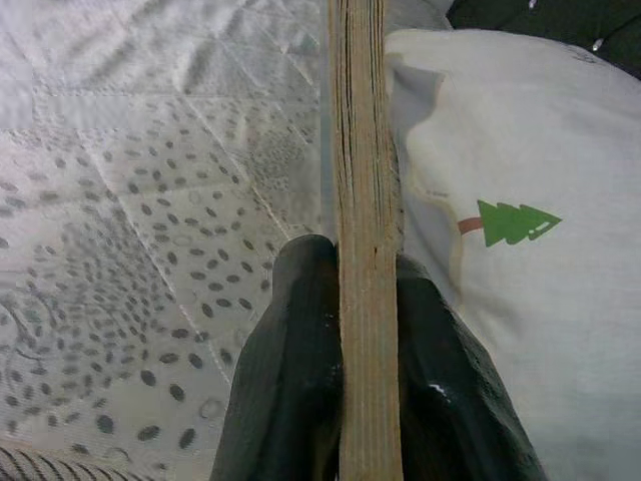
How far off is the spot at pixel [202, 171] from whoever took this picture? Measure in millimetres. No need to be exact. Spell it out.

Two hundred ninety-five millimetres.

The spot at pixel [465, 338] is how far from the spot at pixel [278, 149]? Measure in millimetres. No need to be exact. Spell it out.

Three hundred sixteen millimetres.

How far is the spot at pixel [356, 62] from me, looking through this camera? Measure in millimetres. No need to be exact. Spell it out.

Seventy-eight millimetres.

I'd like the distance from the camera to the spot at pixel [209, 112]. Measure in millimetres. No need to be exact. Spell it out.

Three hundred forty-seven millimetres.

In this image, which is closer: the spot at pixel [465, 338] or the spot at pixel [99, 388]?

The spot at pixel [465, 338].

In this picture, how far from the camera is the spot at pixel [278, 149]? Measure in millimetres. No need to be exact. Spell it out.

Three hundred sixty-one millimetres.

